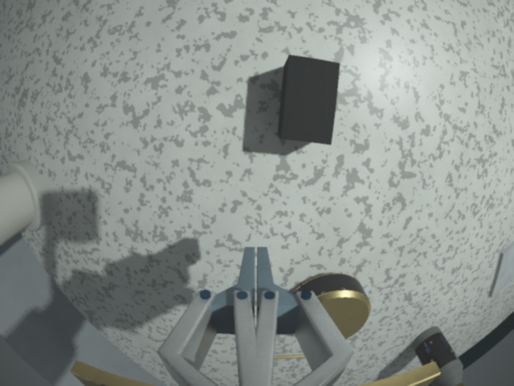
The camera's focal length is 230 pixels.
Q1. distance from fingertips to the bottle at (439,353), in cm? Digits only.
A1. 34.6

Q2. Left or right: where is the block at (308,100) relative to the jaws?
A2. right

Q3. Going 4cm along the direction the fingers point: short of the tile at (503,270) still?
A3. yes

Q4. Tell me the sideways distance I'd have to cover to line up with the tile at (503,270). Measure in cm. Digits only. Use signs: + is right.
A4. 42.0

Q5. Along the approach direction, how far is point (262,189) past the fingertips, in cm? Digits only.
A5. 7.3

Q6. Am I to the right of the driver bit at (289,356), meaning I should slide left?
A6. no

